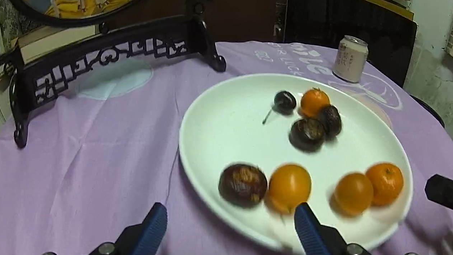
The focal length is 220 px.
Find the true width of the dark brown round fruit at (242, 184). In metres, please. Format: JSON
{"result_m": 0.038}
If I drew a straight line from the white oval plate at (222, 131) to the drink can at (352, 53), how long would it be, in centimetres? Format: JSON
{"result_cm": 32.3}
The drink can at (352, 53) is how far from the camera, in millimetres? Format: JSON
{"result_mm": 361}
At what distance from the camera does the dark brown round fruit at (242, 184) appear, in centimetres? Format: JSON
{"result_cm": 16.9}
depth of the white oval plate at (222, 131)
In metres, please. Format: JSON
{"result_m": 0.246}
